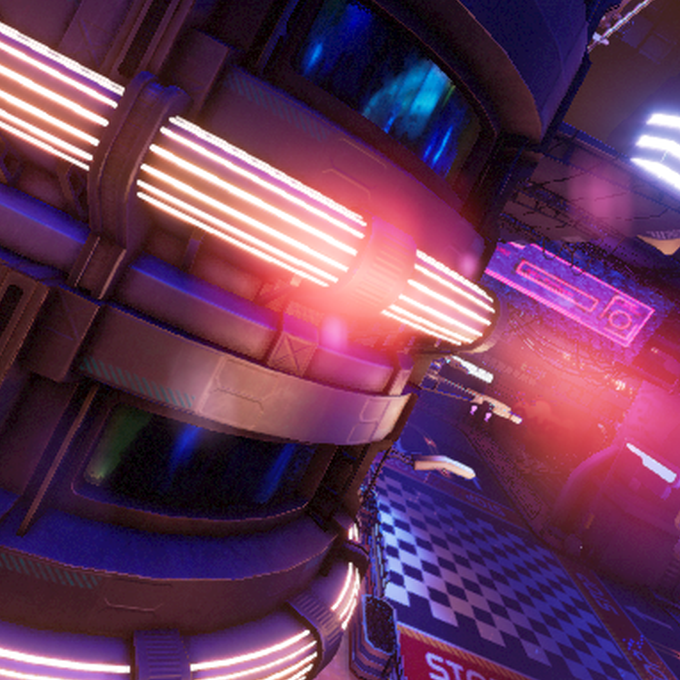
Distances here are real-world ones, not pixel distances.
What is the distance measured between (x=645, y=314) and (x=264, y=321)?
29.1 meters

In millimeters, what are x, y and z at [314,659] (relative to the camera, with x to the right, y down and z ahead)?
(-252, 3865, 7403)

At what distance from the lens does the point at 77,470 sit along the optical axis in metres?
6.12

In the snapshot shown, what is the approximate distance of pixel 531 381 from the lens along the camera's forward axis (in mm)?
53837

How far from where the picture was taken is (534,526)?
33.1 metres

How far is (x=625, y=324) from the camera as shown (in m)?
29.5

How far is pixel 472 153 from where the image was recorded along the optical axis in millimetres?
7580

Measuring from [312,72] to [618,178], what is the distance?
688cm

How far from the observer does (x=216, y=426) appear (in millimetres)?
6361

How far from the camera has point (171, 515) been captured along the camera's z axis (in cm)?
654

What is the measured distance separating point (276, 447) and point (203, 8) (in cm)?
479

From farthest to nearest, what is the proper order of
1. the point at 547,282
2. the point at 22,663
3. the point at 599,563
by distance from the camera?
the point at 599,563, the point at 547,282, the point at 22,663

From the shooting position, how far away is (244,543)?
7128 mm

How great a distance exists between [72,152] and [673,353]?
34.0m

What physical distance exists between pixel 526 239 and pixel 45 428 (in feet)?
58.6

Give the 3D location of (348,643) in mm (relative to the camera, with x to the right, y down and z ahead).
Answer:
(337, 7883, 15744)

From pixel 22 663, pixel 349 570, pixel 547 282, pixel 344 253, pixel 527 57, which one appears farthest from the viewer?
pixel 547 282

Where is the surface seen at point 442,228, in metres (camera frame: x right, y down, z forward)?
(1.18, -1.28, 6.29)

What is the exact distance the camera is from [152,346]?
5.40 meters

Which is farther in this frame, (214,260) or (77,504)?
(77,504)

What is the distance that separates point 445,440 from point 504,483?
6.19m

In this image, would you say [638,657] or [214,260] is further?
[638,657]

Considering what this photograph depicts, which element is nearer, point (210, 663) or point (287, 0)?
point (287, 0)
